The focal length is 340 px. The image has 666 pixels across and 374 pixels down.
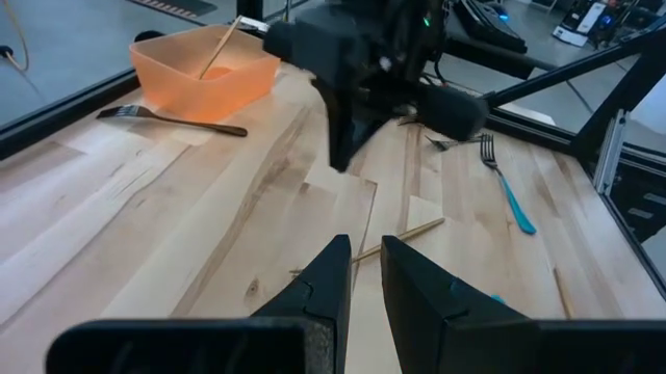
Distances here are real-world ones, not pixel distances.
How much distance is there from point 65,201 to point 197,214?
115 millimetres

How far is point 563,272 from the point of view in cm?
38.8

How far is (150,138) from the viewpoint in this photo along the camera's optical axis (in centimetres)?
39.4

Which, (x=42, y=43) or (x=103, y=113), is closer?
(x=103, y=113)

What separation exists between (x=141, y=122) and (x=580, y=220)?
0.609 metres

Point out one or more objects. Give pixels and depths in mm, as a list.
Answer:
- orange bin [167, 72]: 405 mm
- dark fork [171, 118]: 434 mm

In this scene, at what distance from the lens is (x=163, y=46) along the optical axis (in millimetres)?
462

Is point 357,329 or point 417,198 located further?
point 417,198

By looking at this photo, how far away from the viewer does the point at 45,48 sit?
204.7 centimetres

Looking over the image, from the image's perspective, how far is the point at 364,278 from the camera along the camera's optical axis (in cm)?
31.8

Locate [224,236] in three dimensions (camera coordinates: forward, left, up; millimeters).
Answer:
(317, 105, -44)

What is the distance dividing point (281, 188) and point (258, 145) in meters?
0.083

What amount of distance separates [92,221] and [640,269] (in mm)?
624

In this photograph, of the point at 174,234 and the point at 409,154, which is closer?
the point at 174,234

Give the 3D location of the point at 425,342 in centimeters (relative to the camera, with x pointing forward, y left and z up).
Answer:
(6.8, -1.8, -3.1)

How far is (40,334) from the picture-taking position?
22.3cm

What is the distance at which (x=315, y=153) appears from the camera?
45.1 cm

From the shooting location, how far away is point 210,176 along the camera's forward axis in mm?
372
